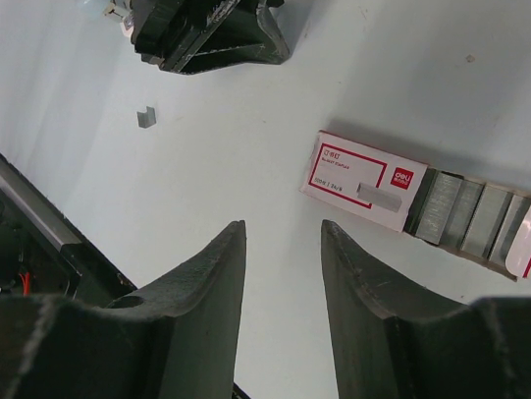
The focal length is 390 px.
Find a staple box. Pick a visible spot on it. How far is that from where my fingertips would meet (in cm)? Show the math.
Where the fingertips would meet: at (282, 229), depth: about 14.9 cm
Staple box: at (364, 184), depth: about 21.1 cm
Forward = object depth - fingertip depth = 21.1 - 14.9 = 6.2 cm
Right of the fingertips: about 4.5 cm
Down from the fingertips: about -1.8 cm
Straight-line distance = sqrt(forward^2 + right^2 + down^2) = sqrt(6.2^2 + 4.5^2 + (-1.8)^2) = 7.9 cm
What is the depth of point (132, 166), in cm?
32.8
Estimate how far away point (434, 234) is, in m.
0.192
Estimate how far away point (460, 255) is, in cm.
18.6
